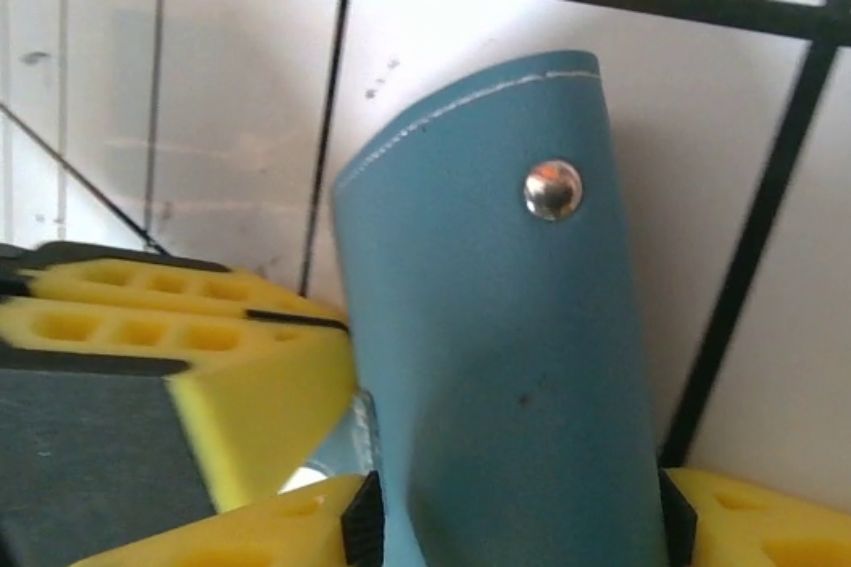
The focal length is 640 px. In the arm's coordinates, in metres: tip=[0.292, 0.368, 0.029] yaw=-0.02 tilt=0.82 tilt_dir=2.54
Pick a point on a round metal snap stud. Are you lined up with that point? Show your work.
Round metal snap stud: at (552, 189)
Going straight down, the gripper lands at: (516, 505)
Error right in the picture ≈ 0.014 m
Error up in the picture ≈ 0.044 m
Picture right, in the arm's axes = (cos(yaw), sin(yaw)) = (cos(-0.02), sin(-0.02)) = (1.000, -0.020)
Picture up, in the arm's axes = (-sin(yaw), cos(yaw)) = (0.020, 1.000)
Move = error right · picture right + error up · picture up = 0.014 · (1.000, -0.020) + 0.044 · (0.020, 1.000) = (0.015, 0.044) m
Goal = tip + move = (0.292, 0.368) + (0.015, 0.044) = (0.307, 0.412) m
Length of the move = √(0.015² + 0.044²) = 0.046 m
Lined up (within 0.02 m)? 0.046 ≥ 0.02, so no
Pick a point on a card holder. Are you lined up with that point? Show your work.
Card holder: at (503, 363)
Going straight down, the gripper lands at: (516, 505)
Error right in the picture ≈ 0.009 m, after correcting for the viewing angle (in raw pixels, the point is left of the landing spot)
Error up in the picture ≈ 0.023 m
Picture right, in the arm's axes = (cos(yaw), sin(yaw)) = (cos(-0.02), sin(-0.02)) = (1.000, -0.020)
Picture up, in the arm's axes = (-sin(yaw), cos(yaw)) = (0.020, 1.000)
Move = error right · picture right + error up · picture up = 0.009 · (1.000, -0.020) + 0.023 · (0.020, 1.000) = (0.009, 0.023) m
Goal = tip + move = (0.292, 0.368) + (0.009, 0.023) = (0.301, 0.391) m
Length of the move = √(0.009² + 0.023²) = 0.025 m
Lined up (within 0.02 m)? 0.025 ≥ 0.02, so no
